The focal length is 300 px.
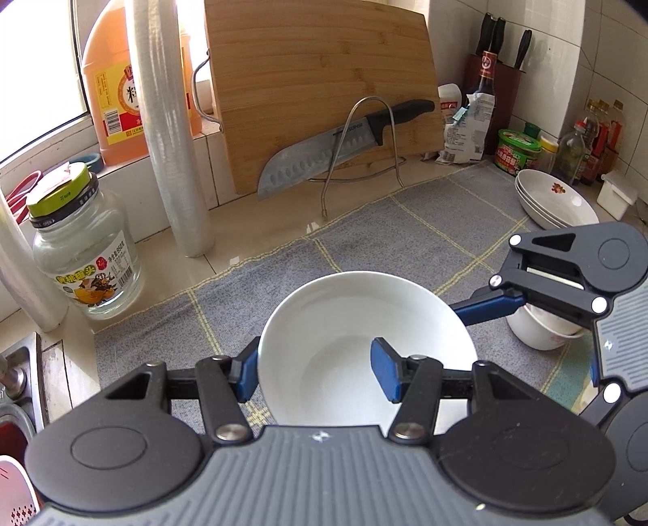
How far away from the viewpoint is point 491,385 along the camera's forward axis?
0.280 ft

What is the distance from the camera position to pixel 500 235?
38.2cm

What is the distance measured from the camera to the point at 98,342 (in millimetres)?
243

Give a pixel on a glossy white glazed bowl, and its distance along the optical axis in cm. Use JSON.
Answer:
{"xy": [356, 323], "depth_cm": 17.4}

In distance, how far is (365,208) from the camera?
402mm

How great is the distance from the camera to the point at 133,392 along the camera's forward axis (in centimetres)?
7.7

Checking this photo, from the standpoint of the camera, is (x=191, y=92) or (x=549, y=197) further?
(x=549, y=197)

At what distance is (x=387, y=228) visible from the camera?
1.237 feet

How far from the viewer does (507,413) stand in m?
0.058

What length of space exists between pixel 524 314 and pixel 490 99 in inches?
18.49

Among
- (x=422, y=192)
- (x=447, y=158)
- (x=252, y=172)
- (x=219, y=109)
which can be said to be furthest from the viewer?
(x=447, y=158)

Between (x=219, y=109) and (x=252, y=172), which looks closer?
(x=219, y=109)

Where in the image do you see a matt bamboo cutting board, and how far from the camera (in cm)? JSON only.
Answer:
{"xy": [316, 72], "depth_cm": 31.4}

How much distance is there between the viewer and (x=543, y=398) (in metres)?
0.061

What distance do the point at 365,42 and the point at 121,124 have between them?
13.01 inches

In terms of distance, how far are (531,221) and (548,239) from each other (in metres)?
0.376

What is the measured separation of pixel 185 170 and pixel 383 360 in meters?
0.257

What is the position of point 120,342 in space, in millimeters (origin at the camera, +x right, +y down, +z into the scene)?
(-198, 71, 246)

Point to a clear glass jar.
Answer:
[87, 258]

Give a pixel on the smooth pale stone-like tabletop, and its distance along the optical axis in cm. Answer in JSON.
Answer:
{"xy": [258, 227], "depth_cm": 37.3}

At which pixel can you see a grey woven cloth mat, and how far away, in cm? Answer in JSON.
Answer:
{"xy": [404, 227], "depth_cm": 38.0}

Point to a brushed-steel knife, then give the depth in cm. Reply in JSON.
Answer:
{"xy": [320, 157], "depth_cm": 35.4}

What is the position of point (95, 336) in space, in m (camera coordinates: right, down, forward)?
(-0.236, 0.068, 0.248)
